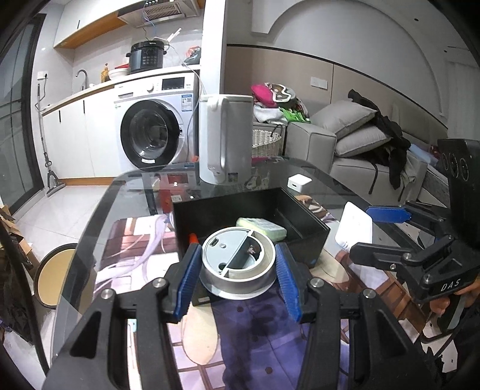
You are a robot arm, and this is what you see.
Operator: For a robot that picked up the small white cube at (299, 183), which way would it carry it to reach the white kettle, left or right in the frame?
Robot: left
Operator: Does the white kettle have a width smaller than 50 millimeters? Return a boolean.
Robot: false
